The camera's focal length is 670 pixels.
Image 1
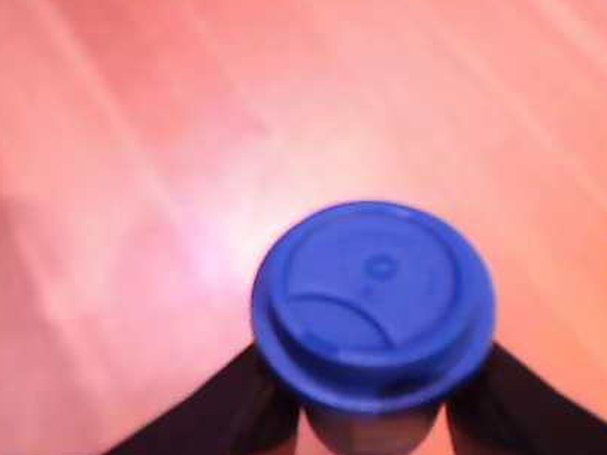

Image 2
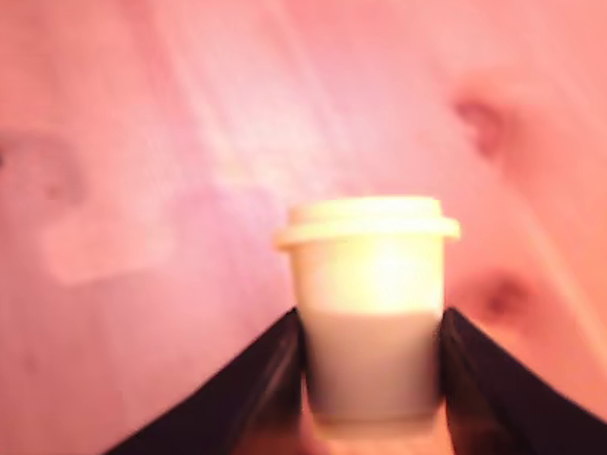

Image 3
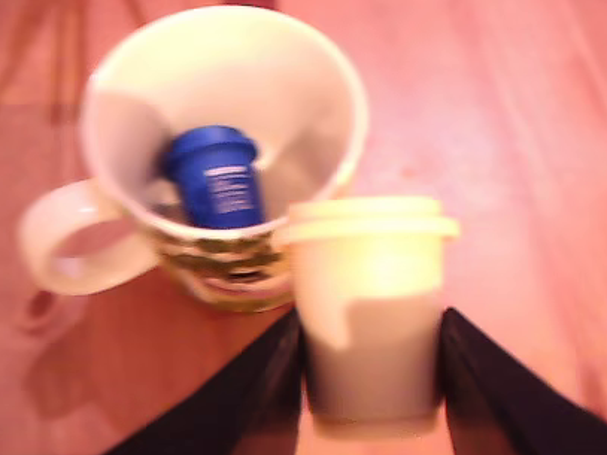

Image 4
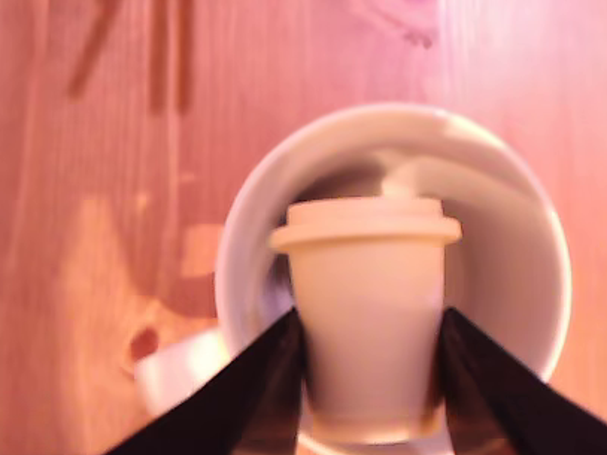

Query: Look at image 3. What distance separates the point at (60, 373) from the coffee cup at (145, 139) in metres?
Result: 0.088 m
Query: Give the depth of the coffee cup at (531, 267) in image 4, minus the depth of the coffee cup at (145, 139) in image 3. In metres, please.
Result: -0.065 m
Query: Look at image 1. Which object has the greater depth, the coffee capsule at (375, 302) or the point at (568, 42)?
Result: the point at (568, 42)
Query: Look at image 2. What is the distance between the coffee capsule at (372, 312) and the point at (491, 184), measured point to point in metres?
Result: 0.143 m
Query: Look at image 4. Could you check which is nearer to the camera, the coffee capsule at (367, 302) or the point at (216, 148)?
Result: the coffee capsule at (367, 302)
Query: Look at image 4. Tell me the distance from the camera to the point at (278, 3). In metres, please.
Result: 0.242 m
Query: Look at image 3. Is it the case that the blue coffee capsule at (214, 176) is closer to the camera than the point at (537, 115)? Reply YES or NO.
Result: YES
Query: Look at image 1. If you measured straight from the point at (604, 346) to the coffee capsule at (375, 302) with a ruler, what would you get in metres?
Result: 0.150 m
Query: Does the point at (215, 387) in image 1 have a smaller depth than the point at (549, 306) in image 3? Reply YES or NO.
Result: YES
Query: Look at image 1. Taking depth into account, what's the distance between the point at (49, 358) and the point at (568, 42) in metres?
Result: 0.232 m
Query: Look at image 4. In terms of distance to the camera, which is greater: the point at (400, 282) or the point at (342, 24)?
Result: the point at (342, 24)
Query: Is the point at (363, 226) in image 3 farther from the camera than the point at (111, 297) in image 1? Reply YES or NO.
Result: NO
